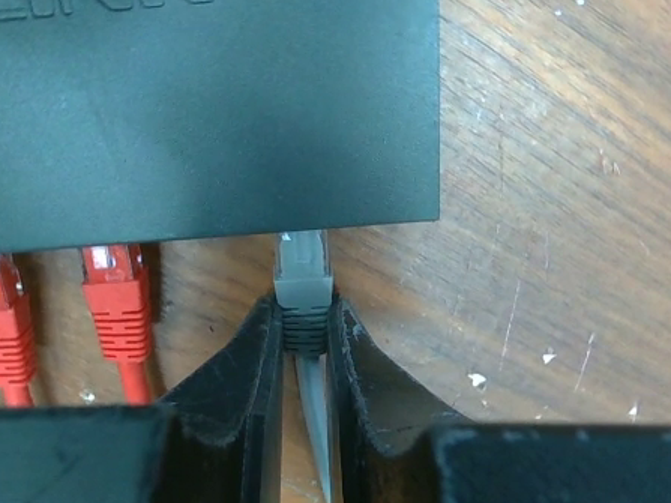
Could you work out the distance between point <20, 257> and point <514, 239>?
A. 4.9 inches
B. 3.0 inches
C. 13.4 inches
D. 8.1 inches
A

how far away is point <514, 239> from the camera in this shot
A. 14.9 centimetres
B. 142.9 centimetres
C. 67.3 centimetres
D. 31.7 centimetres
A

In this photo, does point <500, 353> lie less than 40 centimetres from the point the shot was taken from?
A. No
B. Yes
B

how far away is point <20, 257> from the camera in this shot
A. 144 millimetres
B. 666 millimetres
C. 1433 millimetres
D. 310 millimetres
A

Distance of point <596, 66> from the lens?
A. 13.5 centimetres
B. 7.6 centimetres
A

